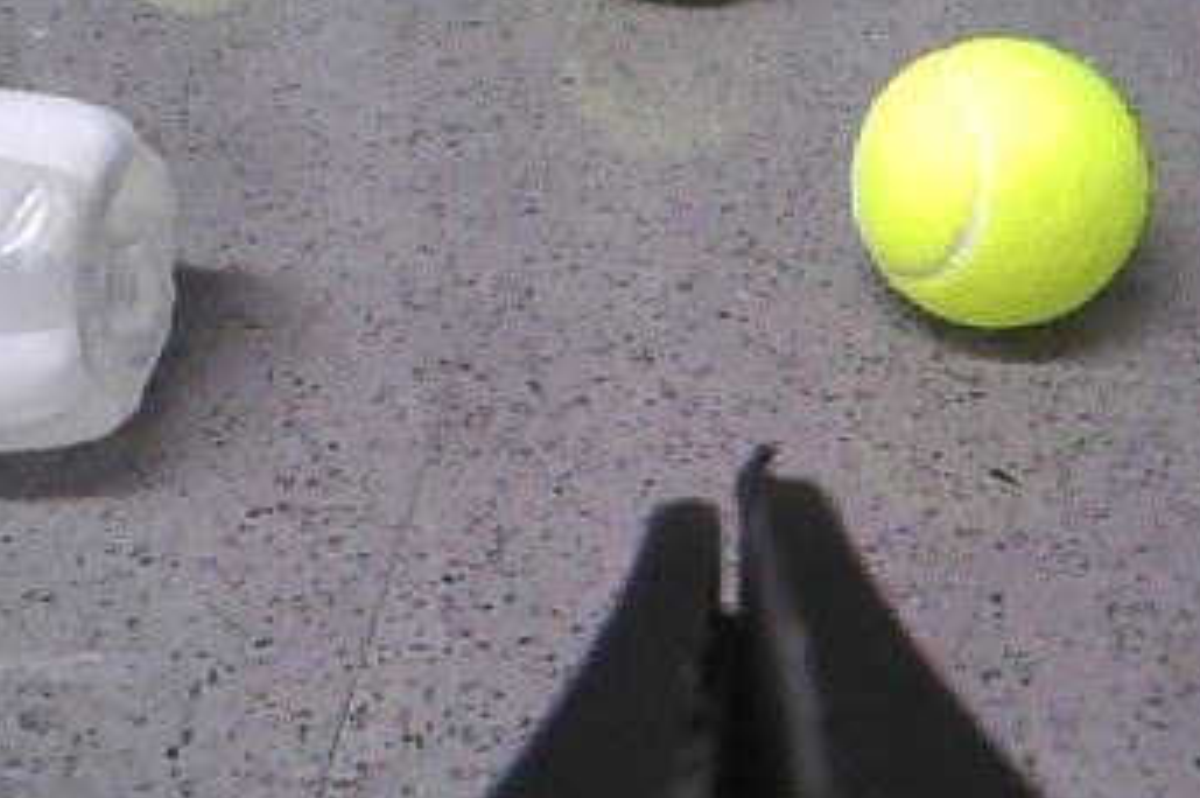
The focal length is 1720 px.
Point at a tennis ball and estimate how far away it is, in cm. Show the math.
Pixel: (1005, 180)
Endpoints: (851, 183), (1149, 183)
Size in the image = 1149 − 851 = 298 px
True size ≈ 6.6 cm
Distance = focal length × true size / size in the image = 1720 × 6.6 / 298 = 38.1 cm
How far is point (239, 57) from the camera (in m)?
0.504
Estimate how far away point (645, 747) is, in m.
0.082
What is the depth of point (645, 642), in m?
0.092
